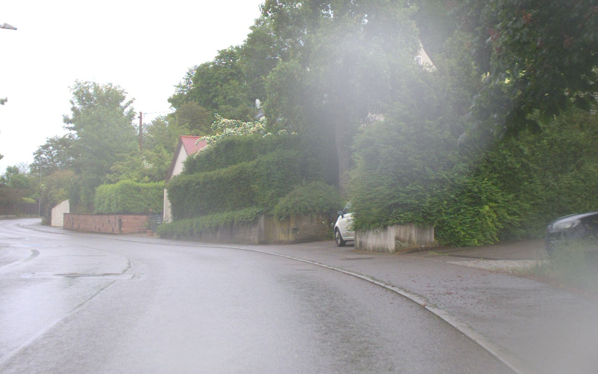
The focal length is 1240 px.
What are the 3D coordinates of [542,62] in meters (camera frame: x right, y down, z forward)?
(3.04, -1.54, 15.44)

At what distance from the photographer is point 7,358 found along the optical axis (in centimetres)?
996

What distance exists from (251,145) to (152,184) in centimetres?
2415

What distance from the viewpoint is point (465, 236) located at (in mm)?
30380

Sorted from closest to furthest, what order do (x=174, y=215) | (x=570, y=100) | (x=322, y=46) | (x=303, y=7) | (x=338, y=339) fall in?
(x=338, y=339), (x=570, y=100), (x=322, y=46), (x=303, y=7), (x=174, y=215)

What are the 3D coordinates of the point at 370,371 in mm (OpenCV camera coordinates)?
(541, 1378, 9312)

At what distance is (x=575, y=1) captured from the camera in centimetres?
1383

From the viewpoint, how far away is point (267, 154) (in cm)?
5423

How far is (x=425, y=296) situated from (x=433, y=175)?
598 inches

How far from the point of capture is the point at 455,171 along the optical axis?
30193mm

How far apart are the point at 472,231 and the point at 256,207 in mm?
20135

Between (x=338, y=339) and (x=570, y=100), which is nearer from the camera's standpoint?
(x=338, y=339)

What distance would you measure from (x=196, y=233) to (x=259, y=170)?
10614 mm

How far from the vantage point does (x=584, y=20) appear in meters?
14.0

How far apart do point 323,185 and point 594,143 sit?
608 inches

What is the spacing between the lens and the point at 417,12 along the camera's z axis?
50.2 meters

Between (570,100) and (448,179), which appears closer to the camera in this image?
(570,100)

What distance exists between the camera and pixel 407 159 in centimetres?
2999

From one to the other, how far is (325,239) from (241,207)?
9.05 m

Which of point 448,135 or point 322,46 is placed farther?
point 322,46

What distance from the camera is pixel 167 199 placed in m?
79.5

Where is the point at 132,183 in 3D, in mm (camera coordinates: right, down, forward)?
(-10719, -224, 79697)

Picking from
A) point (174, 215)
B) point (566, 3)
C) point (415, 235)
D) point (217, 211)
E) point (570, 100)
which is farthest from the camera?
point (174, 215)
